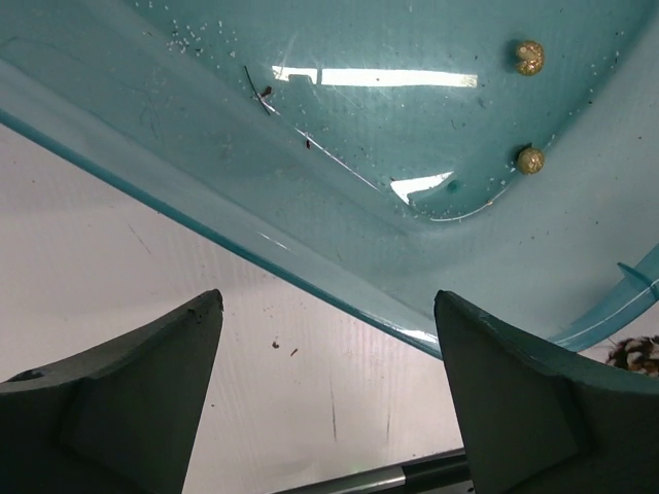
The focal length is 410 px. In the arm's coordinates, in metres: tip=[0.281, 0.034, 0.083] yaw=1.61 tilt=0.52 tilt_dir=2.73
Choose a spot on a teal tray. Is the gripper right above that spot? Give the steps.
Teal tray: at (367, 182)
Spot straight below the gripper: (296, 230)
Gap right in the picture ≈ 0.038 m
Gap up in the picture ≈ 0.024 m
Picture right, in the arm's axes = (cos(yaw), sin(yaw)) = (cos(1.61), sin(1.61)) = (-0.039, 0.999)
Picture up, in the arm's axes = (-sin(yaw), cos(yaw)) = (-0.999, -0.039)
Move = gap right × picture right + gap up × picture up = 0.038 × (-0.039, 0.999) + 0.024 × (-0.999, -0.039) = (-0.025, 0.037) m
Goal = tip + move = (0.281, 0.034) + (-0.025, 0.037) = (0.256, 0.071) m
Length of the move = √((-0.025)² + 0.037²) = 0.045 m
Lined up (within 0.02 m)? 0.045 ≥ 0.02, so no
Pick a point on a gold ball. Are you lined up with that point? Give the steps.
Gold ball: at (529, 51)
Spot straight below the gripper: (296, 230)
Gap right in the picture ≈ 0.113 m
Gap up in the picture ≈ 0.086 m
Picture right, in the arm's axes = (cos(yaw), sin(yaw)) = (cos(1.61), sin(1.61)) = (-0.039, 0.999)
Picture up, in the arm's axes = (-sin(yaw), cos(yaw)) = (-0.999, -0.039)
Move = gap right × picture right + gap up × picture up = 0.113 × (-0.039, 0.999) + 0.086 × (-0.999, -0.039) = (-0.090, 0.110) m
Goal = tip + move = (0.281, 0.034) + (-0.090, 0.110) = (0.191, 0.144) m
Length of the move = √((-0.090)² + 0.110²) = 0.142 m
Lined up (within 0.02 m)? 0.142 ≥ 0.02, so no
